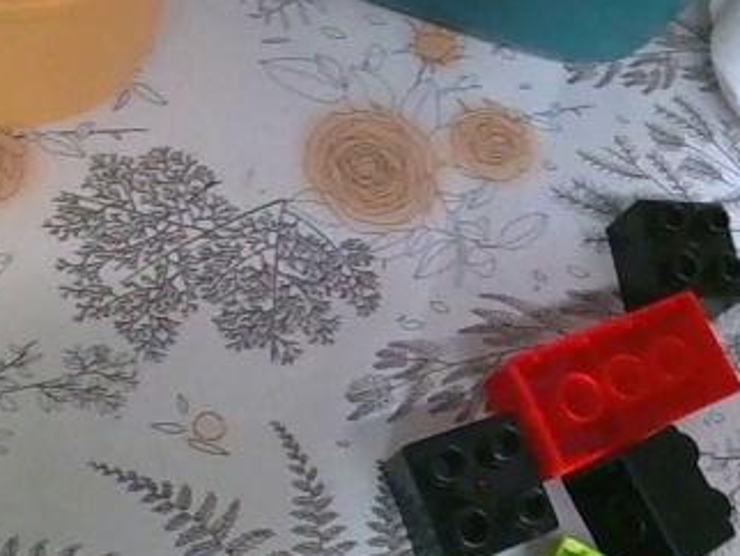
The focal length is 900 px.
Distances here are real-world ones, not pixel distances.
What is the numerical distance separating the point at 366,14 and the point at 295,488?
152 mm

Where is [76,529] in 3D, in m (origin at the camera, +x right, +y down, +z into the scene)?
(-0.065, 0.056, 0.202)

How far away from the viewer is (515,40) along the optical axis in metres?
0.29

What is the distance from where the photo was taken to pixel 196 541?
0.21m

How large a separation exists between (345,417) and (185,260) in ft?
0.19

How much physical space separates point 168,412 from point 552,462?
0.09m

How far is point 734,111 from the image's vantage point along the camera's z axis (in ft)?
1.04

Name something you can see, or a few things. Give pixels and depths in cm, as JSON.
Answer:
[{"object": "table cover", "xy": [37, 398], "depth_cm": 21.2}, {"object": "legos", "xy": [612, 380], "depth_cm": 23.0}]

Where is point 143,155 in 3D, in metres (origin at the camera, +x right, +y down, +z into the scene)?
(-0.060, -0.032, 0.246)

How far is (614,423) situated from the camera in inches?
8.91

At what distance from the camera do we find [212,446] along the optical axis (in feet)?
0.71

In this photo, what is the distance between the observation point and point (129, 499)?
207 millimetres

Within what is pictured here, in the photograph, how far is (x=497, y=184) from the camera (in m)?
0.27

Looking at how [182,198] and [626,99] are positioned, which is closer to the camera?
[182,198]

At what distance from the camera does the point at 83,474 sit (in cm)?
20.7

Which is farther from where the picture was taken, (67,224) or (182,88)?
(182,88)

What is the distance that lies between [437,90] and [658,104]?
0.08 m

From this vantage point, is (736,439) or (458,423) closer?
(458,423)
